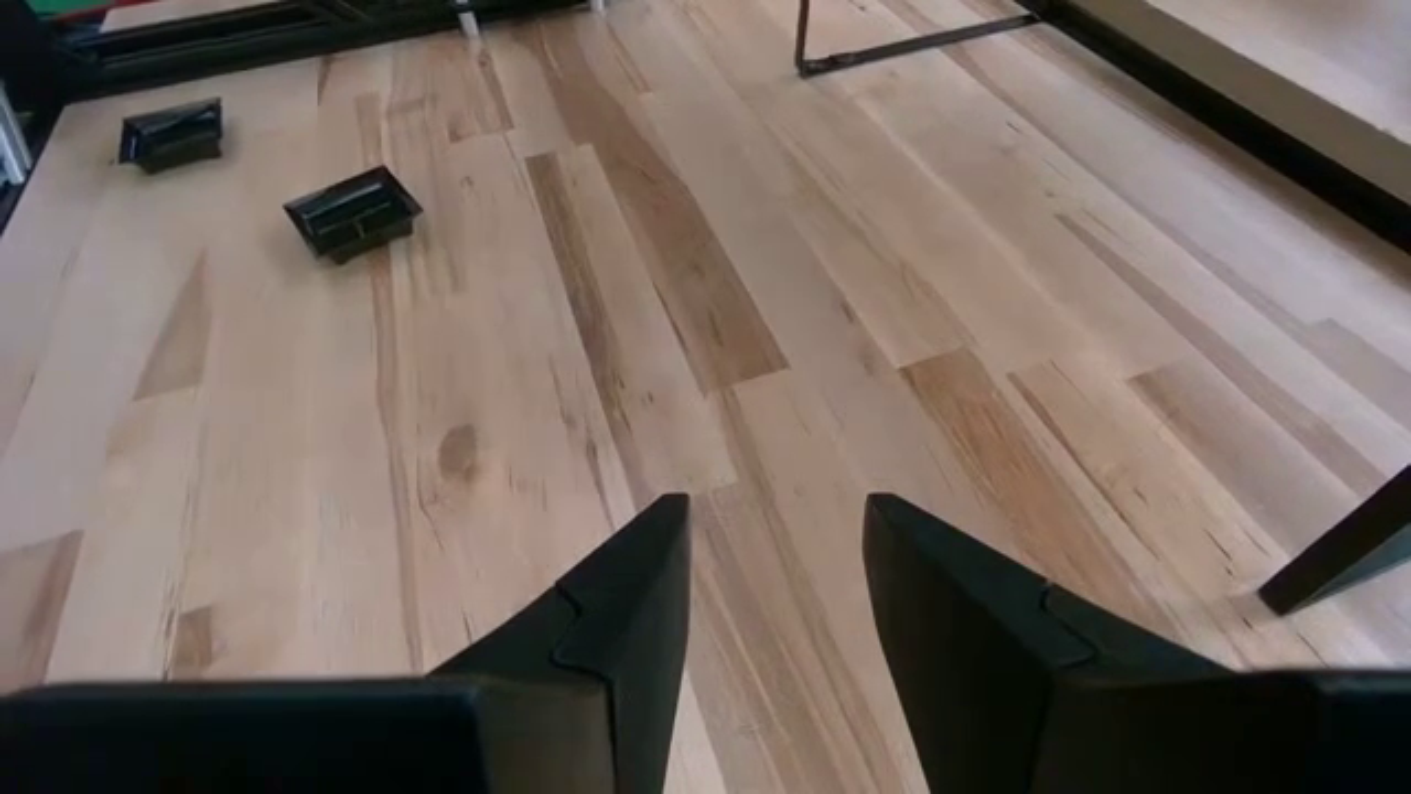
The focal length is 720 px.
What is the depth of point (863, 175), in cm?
42.5
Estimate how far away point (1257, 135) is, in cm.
42.1
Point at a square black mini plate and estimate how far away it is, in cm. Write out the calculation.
Position in the image: (356, 217)
Endpoints: (304, 237), (409, 193)
Apparent size = sqrt((409 - 304)^2 + (237 - 193)^2) = 114 px
Real size ≈ 6.2 cm
Distance = focal length * real size / apparent size = 720 * 6.2 / 114 = 39.2 cm
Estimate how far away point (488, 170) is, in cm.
44.9
